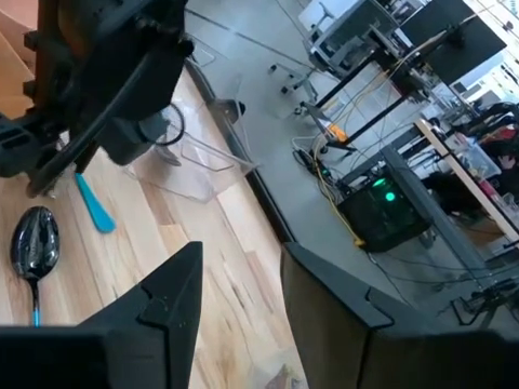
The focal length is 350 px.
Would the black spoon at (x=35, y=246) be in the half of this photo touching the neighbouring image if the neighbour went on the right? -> no
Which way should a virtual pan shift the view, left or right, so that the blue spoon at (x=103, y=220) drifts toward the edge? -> right
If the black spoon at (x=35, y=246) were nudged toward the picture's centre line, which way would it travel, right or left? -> right
